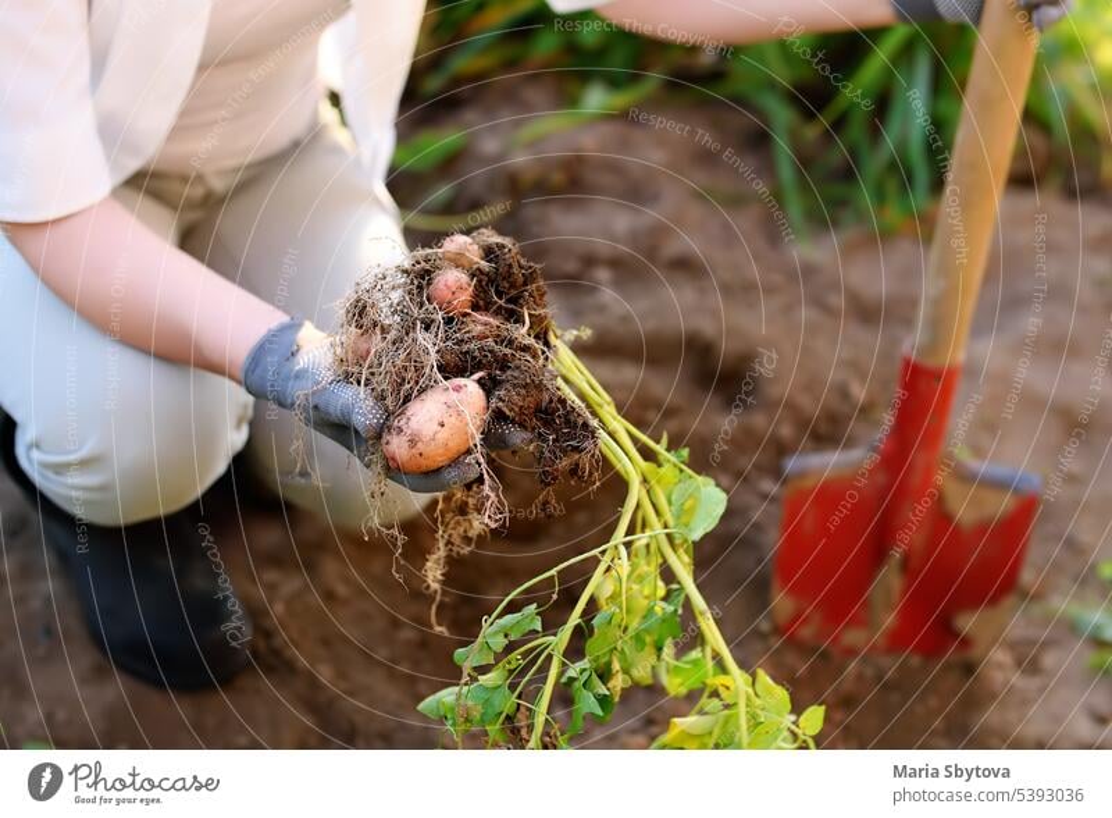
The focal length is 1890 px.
sensor-to-potato plant distance (feet):
4
the green stem located at (x=588, y=589) z distance from camera (feet):
4
depth at the pink potato located at (x=435, y=427) (feet):
4
depth of the clump of soil on roots (feet):
4
farthest of point (x=242, y=699) and the gray gardening glove located at (x=344, y=402):
point (x=242, y=699)
